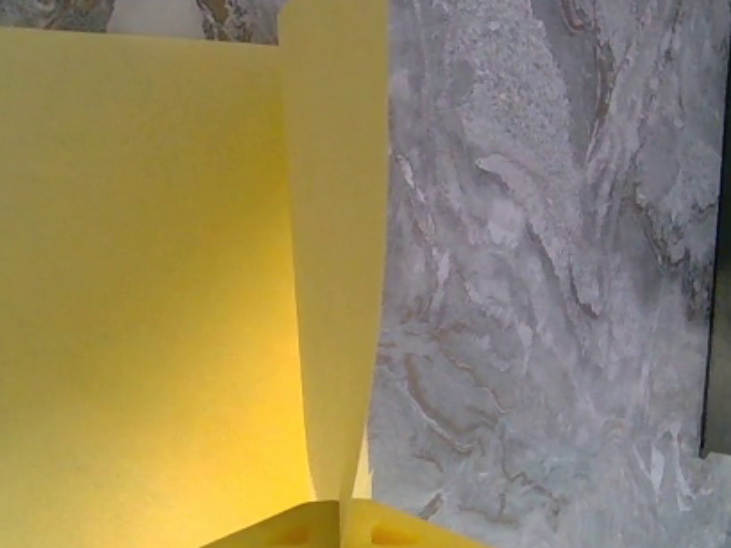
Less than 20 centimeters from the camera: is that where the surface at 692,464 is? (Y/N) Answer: N
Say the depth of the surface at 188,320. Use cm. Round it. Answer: 12 centimeters
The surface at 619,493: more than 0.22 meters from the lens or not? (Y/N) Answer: Y
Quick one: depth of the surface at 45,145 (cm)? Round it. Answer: 10 centimeters
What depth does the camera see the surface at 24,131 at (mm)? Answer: 100 millimeters
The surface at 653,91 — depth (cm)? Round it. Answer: 32 centimeters
